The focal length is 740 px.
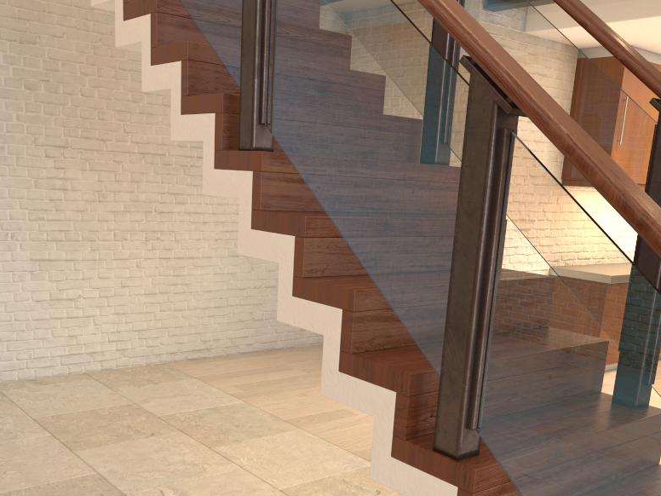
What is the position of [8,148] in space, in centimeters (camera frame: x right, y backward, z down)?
(-224, -535, -68)

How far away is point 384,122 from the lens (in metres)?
2.12

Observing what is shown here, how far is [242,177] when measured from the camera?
8.51 feet

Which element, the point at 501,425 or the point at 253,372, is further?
the point at 253,372

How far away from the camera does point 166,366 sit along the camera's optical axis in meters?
6.16

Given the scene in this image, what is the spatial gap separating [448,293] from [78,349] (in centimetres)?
455

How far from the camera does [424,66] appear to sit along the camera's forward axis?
2.01m

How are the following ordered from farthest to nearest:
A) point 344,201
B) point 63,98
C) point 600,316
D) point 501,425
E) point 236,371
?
1. point 236,371
2. point 63,98
3. point 344,201
4. point 501,425
5. point 600,316

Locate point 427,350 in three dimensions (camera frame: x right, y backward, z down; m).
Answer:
(0.26, -1.99, 0.28)

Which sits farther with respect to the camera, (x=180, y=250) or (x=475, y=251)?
(x=180, y=250)

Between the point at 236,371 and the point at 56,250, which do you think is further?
the point at 236,371

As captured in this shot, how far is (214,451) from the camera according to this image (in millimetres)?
4274

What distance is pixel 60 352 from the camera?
5678mm

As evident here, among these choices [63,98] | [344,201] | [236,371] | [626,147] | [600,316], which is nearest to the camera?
[600,316]

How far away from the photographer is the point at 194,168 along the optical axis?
6.28 m

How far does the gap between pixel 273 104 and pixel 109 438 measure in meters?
2.71

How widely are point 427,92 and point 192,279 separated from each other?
463 centimetres

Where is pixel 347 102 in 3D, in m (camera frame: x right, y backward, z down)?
(0.05, -2.24, -0.41)

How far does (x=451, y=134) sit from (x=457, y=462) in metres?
0.83

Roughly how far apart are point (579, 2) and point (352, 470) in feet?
8.53

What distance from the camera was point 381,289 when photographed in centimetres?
213

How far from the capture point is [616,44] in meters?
2.52

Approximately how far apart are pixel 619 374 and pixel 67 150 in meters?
4.87
